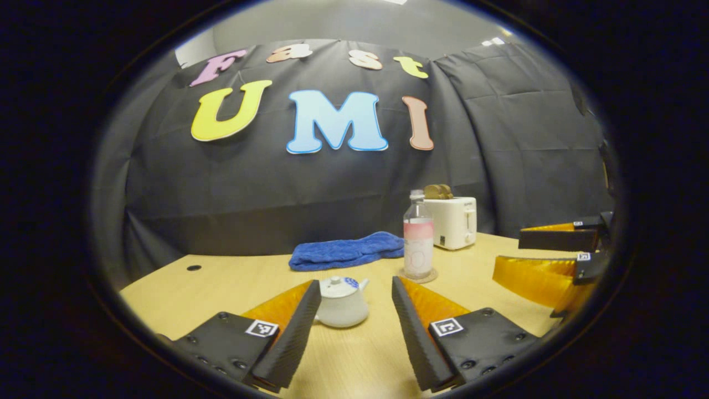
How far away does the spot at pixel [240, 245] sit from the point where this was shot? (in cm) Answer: It's roughly 52.9 cm from the lens.
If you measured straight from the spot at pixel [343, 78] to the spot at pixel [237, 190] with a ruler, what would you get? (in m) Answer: roughly 0.715 m
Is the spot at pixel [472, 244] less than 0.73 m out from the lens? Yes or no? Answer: yes
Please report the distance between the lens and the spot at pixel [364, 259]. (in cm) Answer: Roughly 47.1 cm.
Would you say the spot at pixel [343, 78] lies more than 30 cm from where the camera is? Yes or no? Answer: yes
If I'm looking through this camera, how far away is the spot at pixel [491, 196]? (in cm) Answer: The spot at pixel [491, 196] sits about 67.6 cm away.
